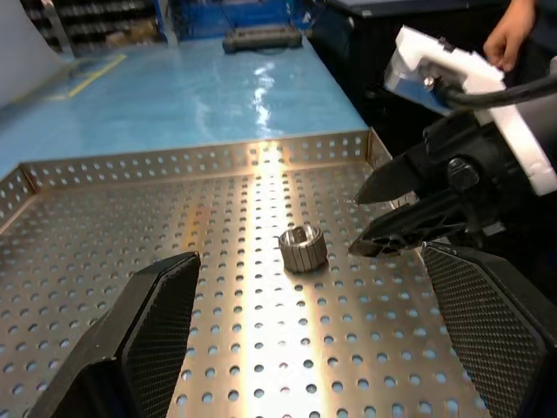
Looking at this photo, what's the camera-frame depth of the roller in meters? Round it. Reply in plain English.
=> The distance from the camera to the roller is 0.24 meters.
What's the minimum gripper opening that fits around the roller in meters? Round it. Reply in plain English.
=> Measured across, the roller comes to 0.03 meters.
